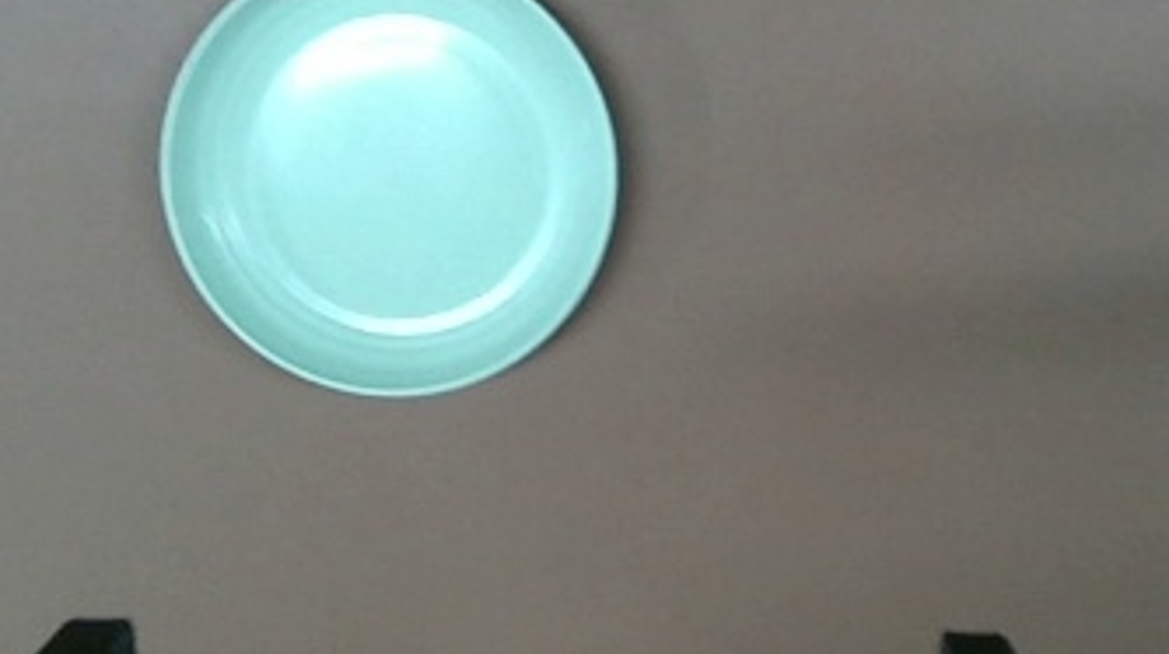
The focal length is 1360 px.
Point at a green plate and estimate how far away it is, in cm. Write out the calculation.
Location: (215, 250)
Opposite edges: (162, 171), (617, 171)
Size in pixels = 617 - 162 = 455 px
Real size: about 20.1 cm
Depth = focal length * real size / size in pixels = 1360 * 20.1 / 455 = 60.1 cm
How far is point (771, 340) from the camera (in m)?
0.628
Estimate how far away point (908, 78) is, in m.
0.610
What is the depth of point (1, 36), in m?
0.613
